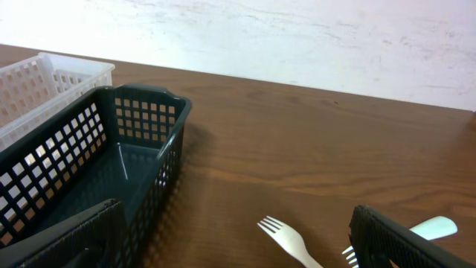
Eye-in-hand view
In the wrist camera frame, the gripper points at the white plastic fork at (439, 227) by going down.
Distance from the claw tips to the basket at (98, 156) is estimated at twenty-nine centimetres.
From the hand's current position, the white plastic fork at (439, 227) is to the right.
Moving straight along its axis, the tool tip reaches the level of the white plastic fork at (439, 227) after fourteen centimetres.
